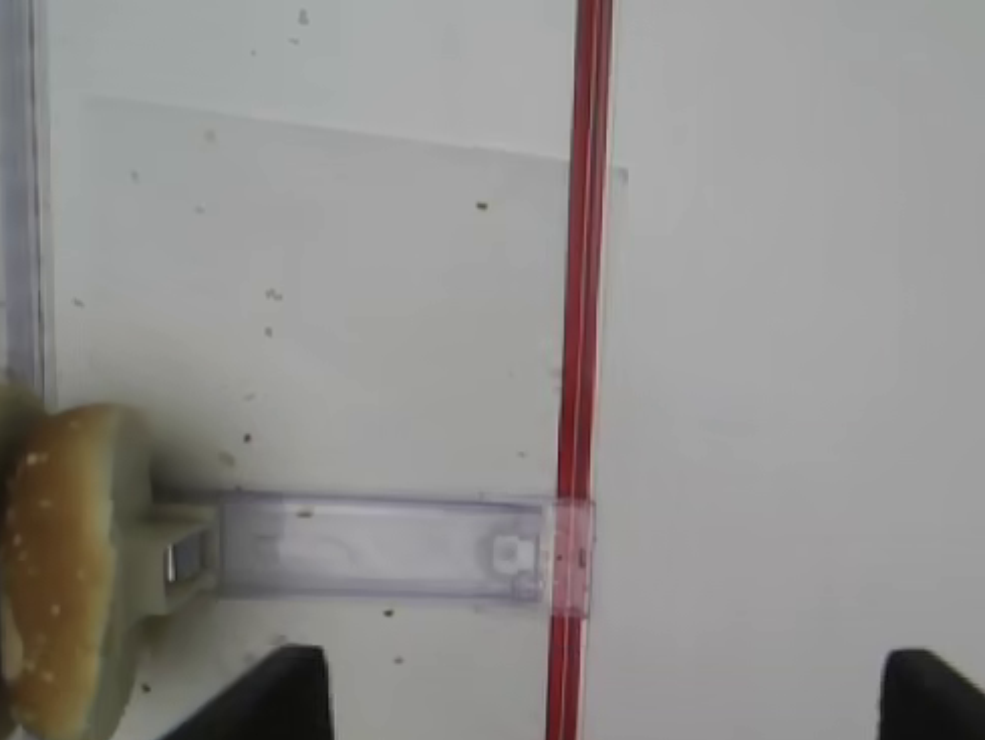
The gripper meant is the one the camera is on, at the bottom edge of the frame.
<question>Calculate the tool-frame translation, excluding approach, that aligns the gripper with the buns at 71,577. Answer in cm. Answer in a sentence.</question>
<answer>It's 12.0 cm left and 3.3 cm down.</answer>
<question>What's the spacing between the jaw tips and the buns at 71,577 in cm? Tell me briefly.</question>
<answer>15.9 cm from the fingertips.</answer>
